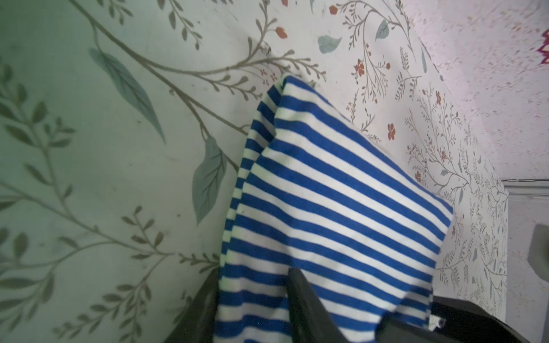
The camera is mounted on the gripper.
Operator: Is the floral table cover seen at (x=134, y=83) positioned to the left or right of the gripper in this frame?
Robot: left
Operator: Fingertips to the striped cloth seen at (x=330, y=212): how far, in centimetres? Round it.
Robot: 5
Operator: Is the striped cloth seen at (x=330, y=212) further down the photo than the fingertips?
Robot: no
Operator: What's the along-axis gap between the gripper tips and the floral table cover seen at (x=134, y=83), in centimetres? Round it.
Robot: 3
